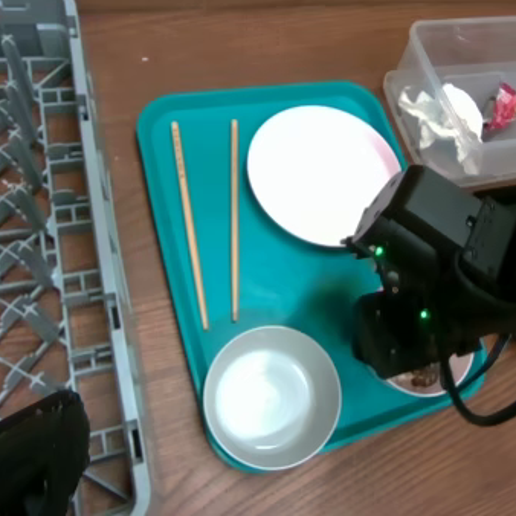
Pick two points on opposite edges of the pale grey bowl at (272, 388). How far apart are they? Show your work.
True span ≈ 12.1 cm
Opposite edges: (240, 335), (303, 460)
Span in pixels = √((303 − 240)² + (460 − 335)²) = 140 px
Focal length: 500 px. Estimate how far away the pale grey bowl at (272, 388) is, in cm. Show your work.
Depth = focal length × true span / span in pixels = 500 × 12.1 / 140 = 43.2 cm
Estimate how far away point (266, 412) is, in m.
0.459
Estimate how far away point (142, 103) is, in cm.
56.7
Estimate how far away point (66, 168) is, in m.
0.498
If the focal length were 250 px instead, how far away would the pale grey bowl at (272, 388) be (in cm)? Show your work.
Depth = focal length × true span / span in pixels = 250 × 12.1 / 140 = 21.6 cm
